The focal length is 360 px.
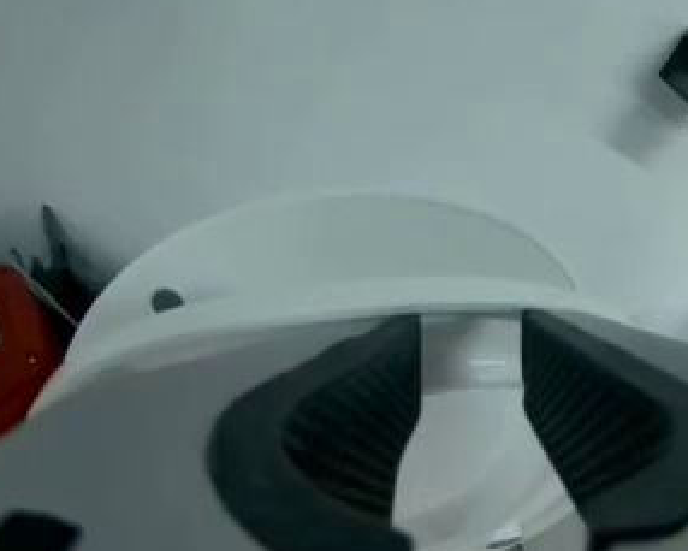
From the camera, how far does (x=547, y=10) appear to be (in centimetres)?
30.4

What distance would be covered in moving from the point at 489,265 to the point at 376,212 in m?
0.059

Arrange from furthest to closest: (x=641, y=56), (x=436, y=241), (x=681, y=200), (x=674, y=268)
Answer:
(x=674, y=268) > (x=681, y=200) > (x=641, y=56) > (x=436, y=241)

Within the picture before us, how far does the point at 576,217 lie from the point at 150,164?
0.667 m

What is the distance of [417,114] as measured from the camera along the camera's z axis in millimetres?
417

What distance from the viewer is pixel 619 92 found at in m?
0.372

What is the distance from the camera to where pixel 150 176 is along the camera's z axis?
1.623 feet

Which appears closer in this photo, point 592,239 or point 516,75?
point 516,75

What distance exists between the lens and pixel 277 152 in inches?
18.22

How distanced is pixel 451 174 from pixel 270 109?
10.07 inches

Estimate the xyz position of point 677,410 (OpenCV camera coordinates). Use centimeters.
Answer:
(4.9, 2.7, 4.5)

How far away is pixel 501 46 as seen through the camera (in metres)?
0.345

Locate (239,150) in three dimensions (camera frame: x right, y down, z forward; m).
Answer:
(-0.139, -0.150, 0.462)

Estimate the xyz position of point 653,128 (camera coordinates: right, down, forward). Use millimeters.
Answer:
(494, -207, 412)

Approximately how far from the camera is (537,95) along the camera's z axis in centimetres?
38.7

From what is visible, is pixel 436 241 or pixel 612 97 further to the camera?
pixel 612 97

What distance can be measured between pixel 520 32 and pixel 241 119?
365 millimetres

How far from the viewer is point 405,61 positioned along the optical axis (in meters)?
0.369

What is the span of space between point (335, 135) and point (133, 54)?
268 millimetres

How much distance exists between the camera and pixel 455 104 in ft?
1.331

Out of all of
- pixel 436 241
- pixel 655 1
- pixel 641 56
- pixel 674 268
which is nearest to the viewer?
pixel 436 241

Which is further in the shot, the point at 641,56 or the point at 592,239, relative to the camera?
the point at 592,239

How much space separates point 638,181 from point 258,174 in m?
0.629
